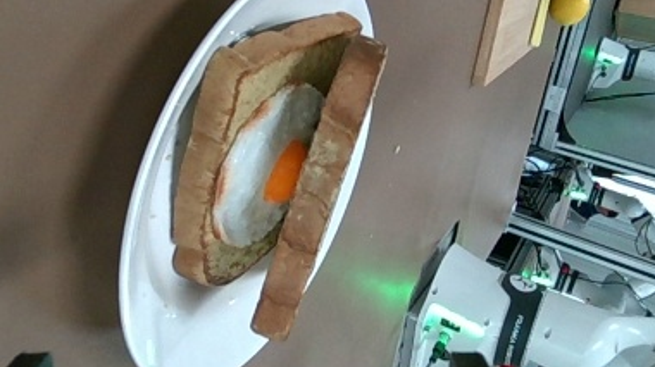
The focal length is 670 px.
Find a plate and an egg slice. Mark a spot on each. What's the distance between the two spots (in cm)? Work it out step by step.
Plate: pixel (188, 331), depth ≈ 32.9 cm
Egg slice: pixel (257, 180), depth ≈ 31.2 cm
Difference across the image ≈ 8.4 cm
Depth difference = 32.9 - 31.2 = 1.7 cm
Distance = √(difference across the image² + depth difference²) = √(8.4² + 1.7²) = 8.6 cm
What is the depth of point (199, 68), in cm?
25.8
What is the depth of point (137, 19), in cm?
26.5
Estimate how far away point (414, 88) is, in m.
0.618
